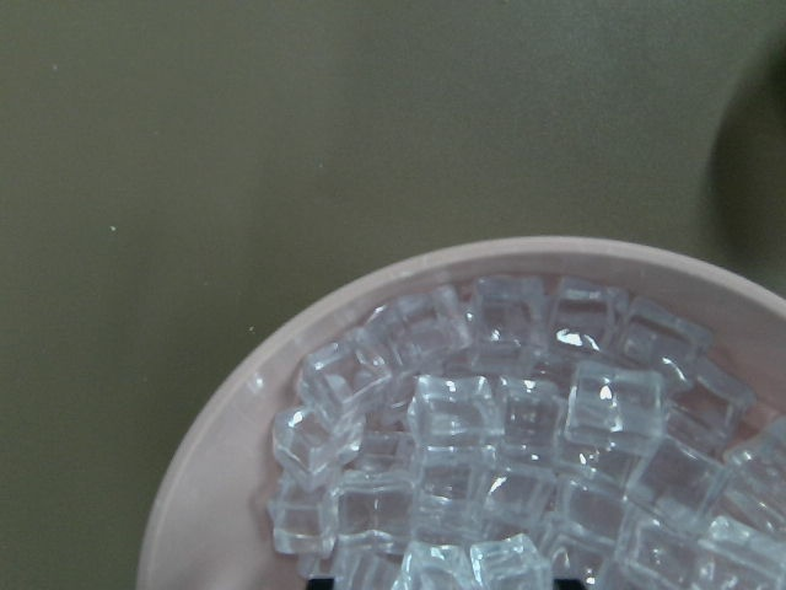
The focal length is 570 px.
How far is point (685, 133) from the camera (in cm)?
21.6
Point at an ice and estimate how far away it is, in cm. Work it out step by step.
Pixel: (615, 405)
Edges: (569, 399), (663, 416)
Span in the image = sqrt((663 - 569)**2 + (416 - 399)**2) = 96 px
Physical span ~ 2.7 cm
Depth = focal length * physical span / span in the image = 570 * 2.7 / 96 = 16.0 cm
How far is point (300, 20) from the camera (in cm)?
22.2
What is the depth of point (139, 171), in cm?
23.2
